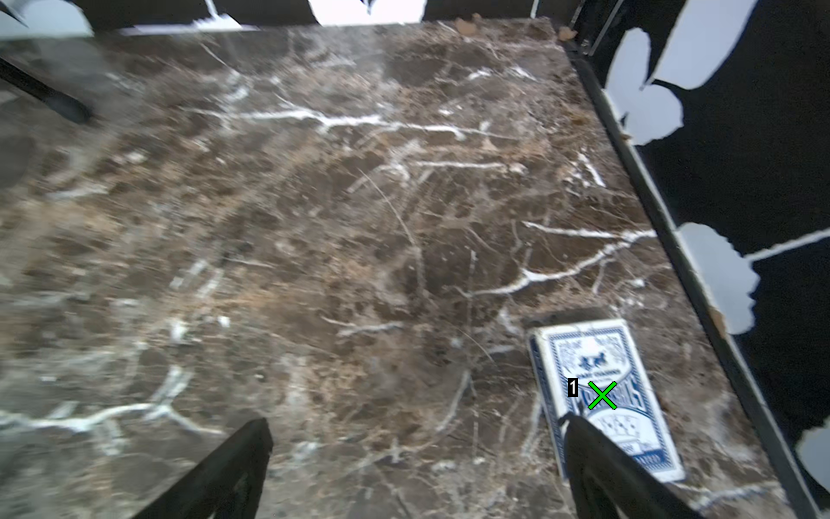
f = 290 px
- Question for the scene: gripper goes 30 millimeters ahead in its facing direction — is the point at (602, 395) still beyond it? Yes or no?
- yes
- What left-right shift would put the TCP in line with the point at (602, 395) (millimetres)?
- right 122 millimeters
